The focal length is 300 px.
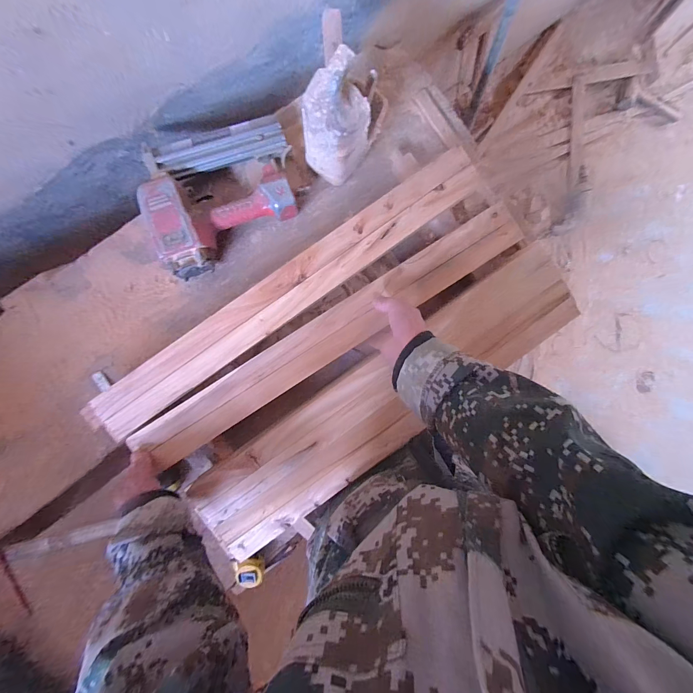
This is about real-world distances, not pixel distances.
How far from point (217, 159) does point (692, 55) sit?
2187mm

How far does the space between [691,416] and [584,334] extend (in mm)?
645

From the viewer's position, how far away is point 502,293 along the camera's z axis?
545 millimetres

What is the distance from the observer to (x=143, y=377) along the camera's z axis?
0.506 meters

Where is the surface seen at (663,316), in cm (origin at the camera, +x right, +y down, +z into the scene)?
(151.6, -14.3, 144.6)

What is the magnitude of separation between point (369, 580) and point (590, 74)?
2018 millimetres

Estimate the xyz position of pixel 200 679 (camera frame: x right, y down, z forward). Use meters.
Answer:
(-0.121, 0.275, 0.250)

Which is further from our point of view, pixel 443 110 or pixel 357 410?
pixel 443 110

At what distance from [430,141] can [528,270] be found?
12.66 inches

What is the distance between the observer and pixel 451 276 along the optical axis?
523 millimetres

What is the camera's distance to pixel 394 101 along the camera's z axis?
1.932 feet

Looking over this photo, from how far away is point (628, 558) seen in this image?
198 mm

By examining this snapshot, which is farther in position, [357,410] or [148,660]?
[357,410]

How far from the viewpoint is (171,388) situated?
0.509 meters

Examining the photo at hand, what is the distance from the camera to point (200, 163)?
54.2 centimetres

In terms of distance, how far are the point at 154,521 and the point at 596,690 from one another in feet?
1.533

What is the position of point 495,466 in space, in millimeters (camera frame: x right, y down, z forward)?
(142, 114, 288)

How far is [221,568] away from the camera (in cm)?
61.3

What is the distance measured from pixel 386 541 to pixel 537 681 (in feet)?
0.386

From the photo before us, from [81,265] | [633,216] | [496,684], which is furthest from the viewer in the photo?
[633,216]

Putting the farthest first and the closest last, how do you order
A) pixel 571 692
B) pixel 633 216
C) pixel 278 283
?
pixel 633 216 → pixel 278 283 → pixel 571 692

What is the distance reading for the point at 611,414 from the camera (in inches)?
54.61

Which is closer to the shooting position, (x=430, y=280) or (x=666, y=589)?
(x=666, y=589)
